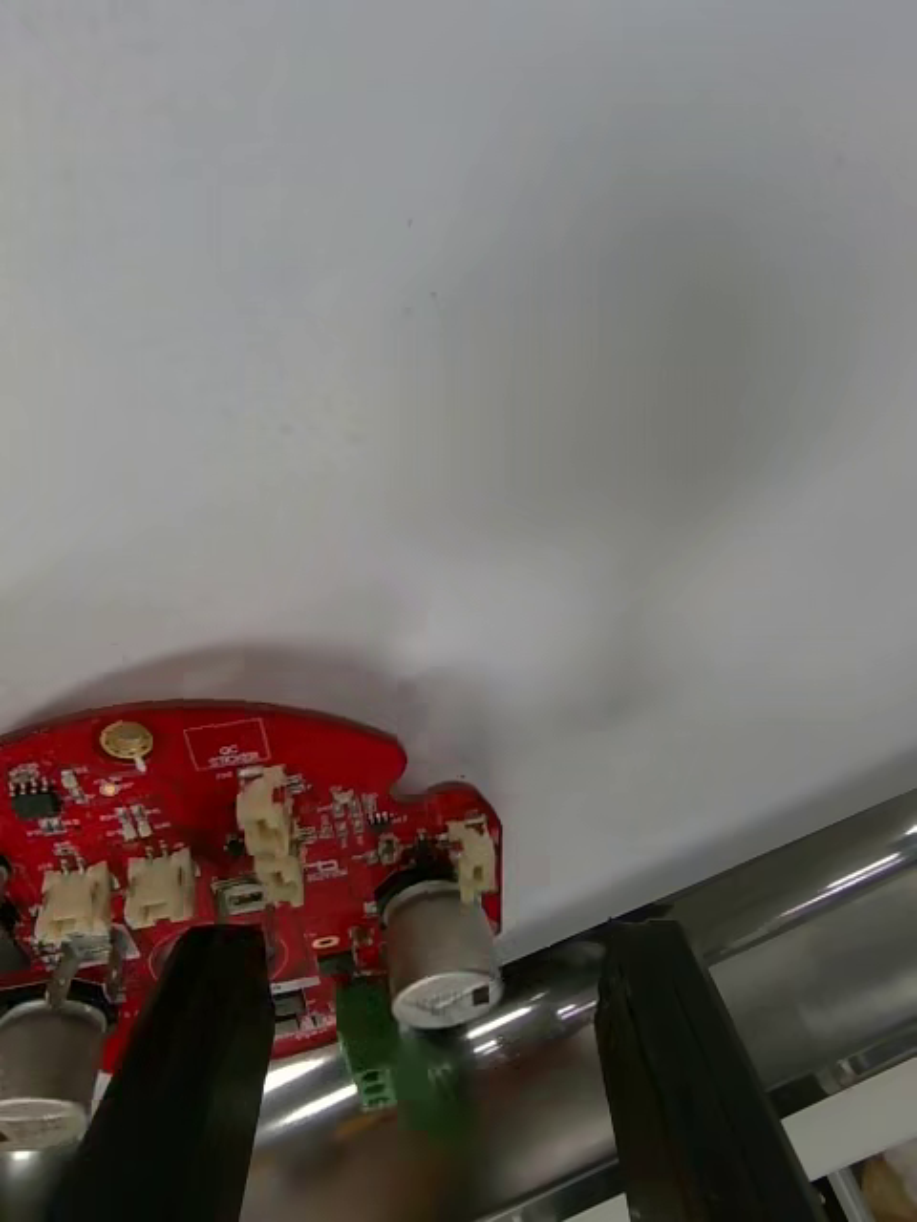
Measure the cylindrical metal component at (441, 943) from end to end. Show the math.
Physical span: about 2.2 cm
Edge pixels: (435, 880), (449, 1026)
Span in pixels = sqrt((449 - 435)^2 + (1026 - 880)^2) = 147 px
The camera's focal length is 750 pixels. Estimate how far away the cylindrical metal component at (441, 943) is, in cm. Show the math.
Depth = focal length * physical span / span in pixels = 750 * 2.2 / 147 = 11.2 cm
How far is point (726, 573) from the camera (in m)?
0.117
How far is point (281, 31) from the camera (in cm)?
7.9
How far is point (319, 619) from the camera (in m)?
0.106
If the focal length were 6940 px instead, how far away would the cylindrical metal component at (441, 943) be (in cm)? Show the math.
Depth = focal length * physical span / span in pixels = 6940 * 2.2 / 147 = 103.9 cm
